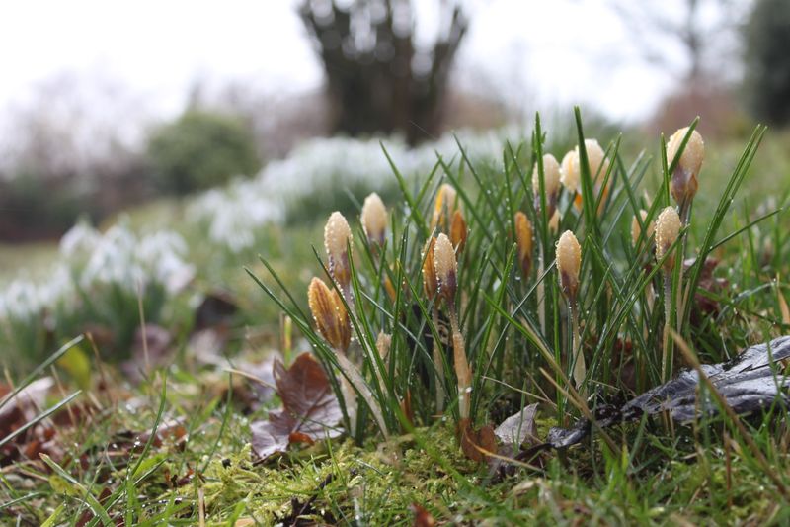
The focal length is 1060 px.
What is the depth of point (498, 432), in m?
0.39
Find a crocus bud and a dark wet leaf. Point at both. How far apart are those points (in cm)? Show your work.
Crocus bud: pixel (338, 248), depth: about 40.0 cm
Dark wet leaf: pixel (298, 408), depth: about 45.9 cm
Offset across the image: about 7.2 cm
Depth offset = 45.9 - 40.0 = 5.9 cm
Distance = sqrt(offset across the image^2 + depth offset^2) = sqrt(7.2^2 + 5.9^2) = 9.3 cm
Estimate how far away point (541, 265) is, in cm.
41.2
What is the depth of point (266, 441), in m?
0.45
